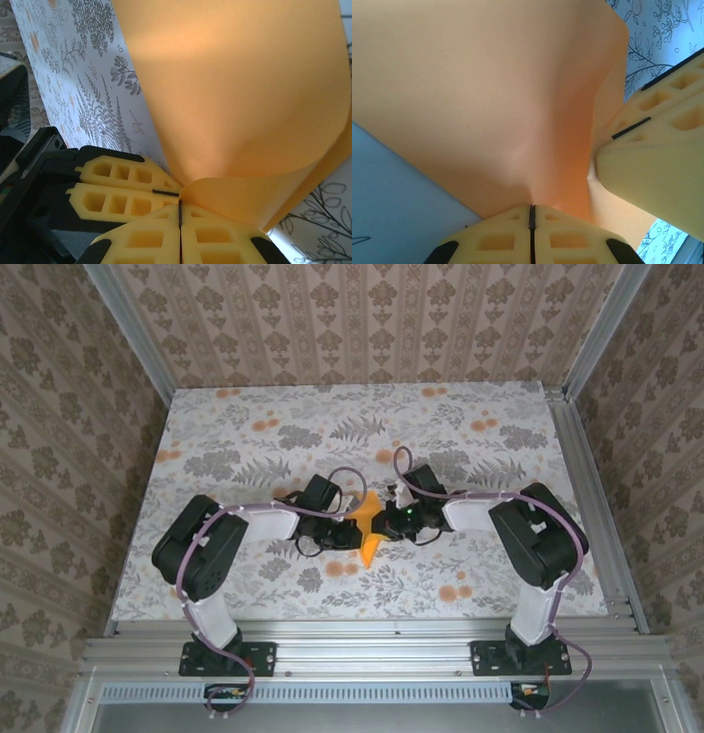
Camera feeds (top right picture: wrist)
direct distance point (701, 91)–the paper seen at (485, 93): 66 millimeters
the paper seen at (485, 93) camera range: 74 millimeters
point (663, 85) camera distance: 83 millimeters
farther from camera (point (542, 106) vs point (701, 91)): point (542, 106)
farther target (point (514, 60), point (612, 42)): point (612, 42)
